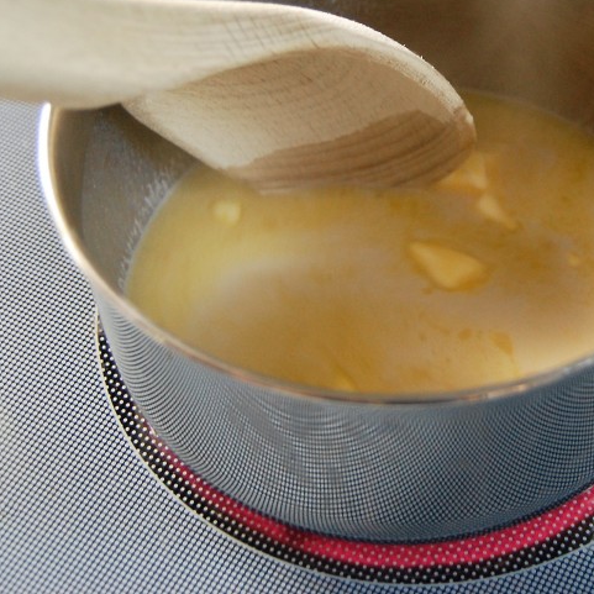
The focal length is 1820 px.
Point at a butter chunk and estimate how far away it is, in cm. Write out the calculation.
Location: (448, 266)
Endpoints: (406, 250), (484, 279)
Apparent size = sqrt((484 - 406)^2 + (279 - 250)^2) = 83 px
Physical size: about 2.1 cm
Distance from the camera = focal length * physical size / apparent size = 1820 * 2.1 / 83 = 46.0 cm
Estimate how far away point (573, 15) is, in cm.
46.0
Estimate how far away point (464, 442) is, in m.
0.356
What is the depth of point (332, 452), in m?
0.359
